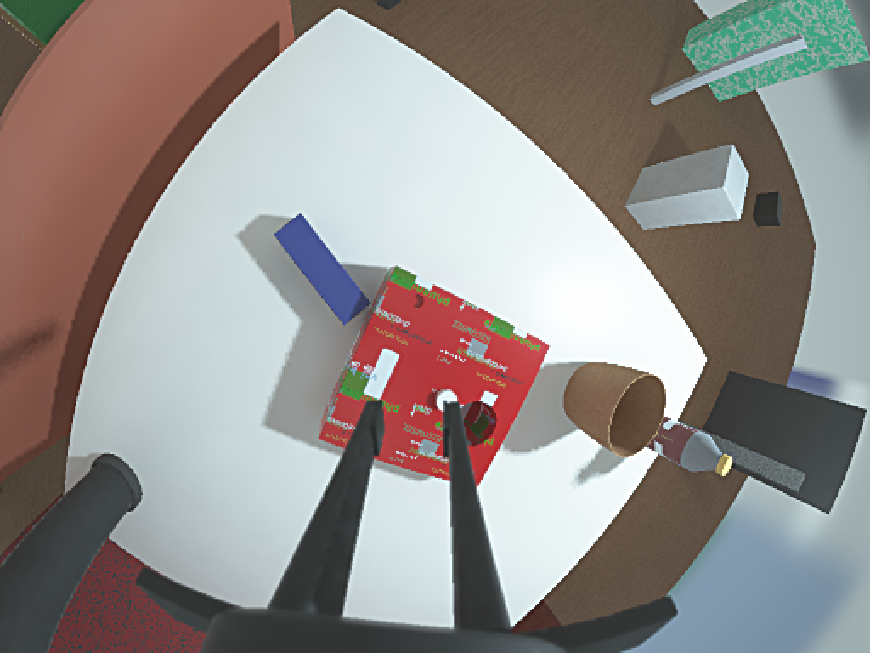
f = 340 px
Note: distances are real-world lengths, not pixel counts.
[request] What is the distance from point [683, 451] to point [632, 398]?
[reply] ~13 cm
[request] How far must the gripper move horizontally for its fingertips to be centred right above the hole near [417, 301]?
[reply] ~6 cm
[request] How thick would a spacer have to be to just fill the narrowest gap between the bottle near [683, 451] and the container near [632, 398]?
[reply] ~10 cm
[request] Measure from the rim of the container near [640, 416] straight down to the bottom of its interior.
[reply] ~10 cm
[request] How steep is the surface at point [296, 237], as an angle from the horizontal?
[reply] ~0 degrees
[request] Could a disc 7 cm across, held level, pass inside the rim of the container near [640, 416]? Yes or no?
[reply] Yes
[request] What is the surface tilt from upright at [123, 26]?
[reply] ~0 degrees
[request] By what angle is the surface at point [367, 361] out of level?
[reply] ~0 degrees
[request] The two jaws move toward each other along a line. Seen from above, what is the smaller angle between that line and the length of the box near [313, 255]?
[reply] ~52 degrees
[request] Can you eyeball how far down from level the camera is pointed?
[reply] ~74 degrees
